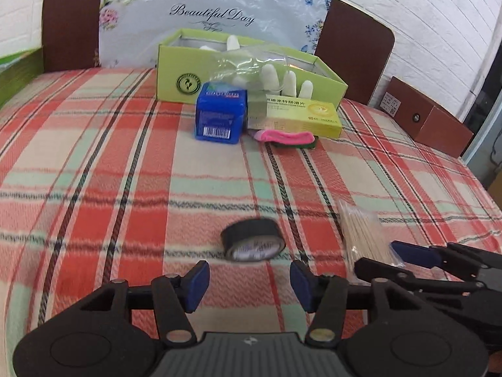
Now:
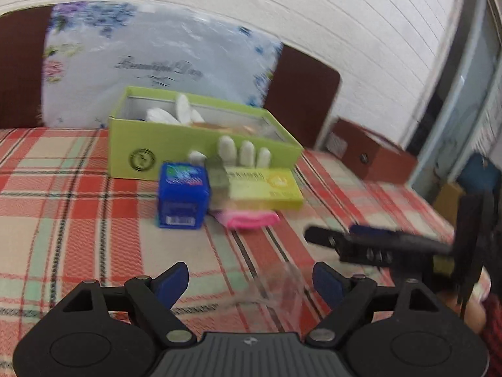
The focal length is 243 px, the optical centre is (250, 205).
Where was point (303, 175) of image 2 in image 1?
[351, 121]
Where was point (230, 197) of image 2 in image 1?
[268, 116]
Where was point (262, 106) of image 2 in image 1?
[313, 54]
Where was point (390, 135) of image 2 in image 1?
[448, 106]
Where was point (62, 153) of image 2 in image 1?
[115, 84]
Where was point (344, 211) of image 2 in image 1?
[390, 160]
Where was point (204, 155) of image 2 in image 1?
[246, 81]
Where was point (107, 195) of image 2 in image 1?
[152, 112]
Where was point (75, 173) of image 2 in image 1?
[124, 97]
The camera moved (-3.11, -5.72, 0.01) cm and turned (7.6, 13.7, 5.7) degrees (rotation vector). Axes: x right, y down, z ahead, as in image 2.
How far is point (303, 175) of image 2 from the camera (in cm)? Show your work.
Match in image 1: (351, 121)
Lens distortion: too large to triangulate
Estimated depth ≈ 48.9 cm
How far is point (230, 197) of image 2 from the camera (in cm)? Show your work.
Match in image 1: (268, 116)
Lens distortion: too large to triangulate
Estimated depth ≈ 27.9 cm
